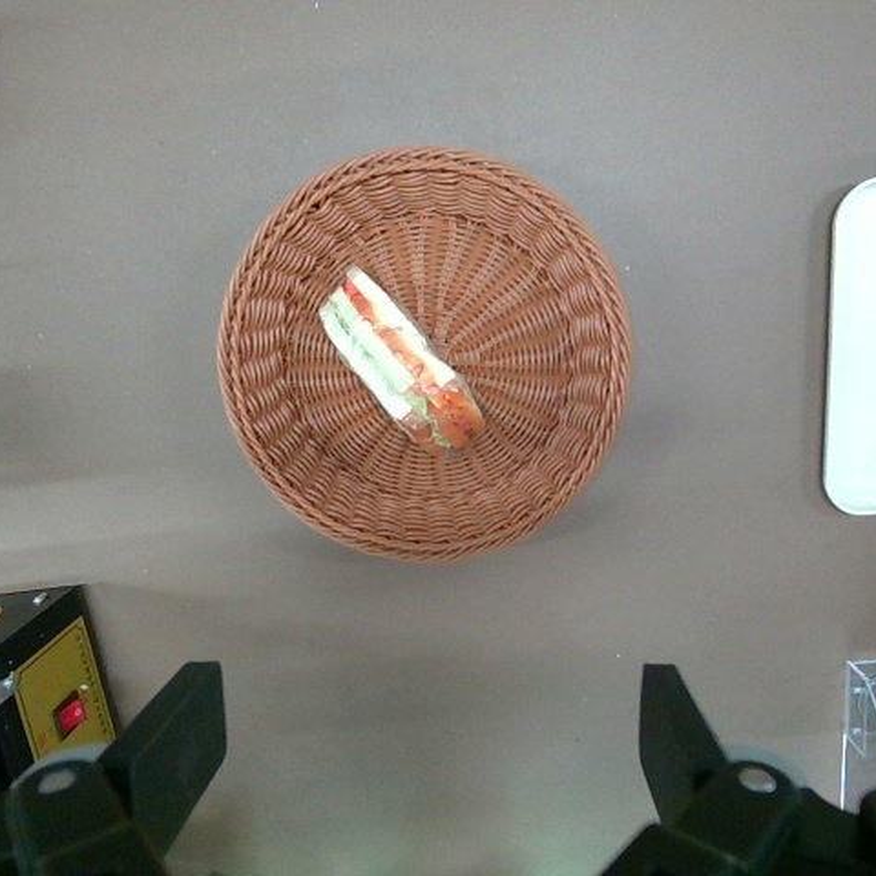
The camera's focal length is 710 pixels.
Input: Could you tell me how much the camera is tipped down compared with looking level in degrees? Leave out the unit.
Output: 78
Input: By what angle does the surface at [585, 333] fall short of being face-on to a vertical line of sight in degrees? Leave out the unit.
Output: 58
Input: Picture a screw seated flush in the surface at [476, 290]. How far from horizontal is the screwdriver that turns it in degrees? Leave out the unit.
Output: 89
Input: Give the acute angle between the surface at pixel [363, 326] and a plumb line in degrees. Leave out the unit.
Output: 38
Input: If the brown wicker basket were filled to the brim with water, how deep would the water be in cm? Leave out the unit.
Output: 5
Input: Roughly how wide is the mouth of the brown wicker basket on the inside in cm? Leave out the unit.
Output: 27
